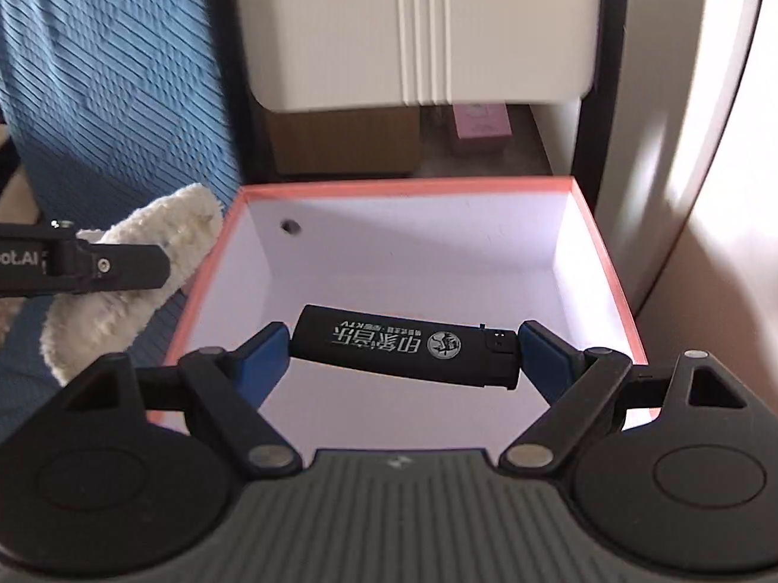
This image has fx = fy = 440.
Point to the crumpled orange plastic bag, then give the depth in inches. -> Not visible
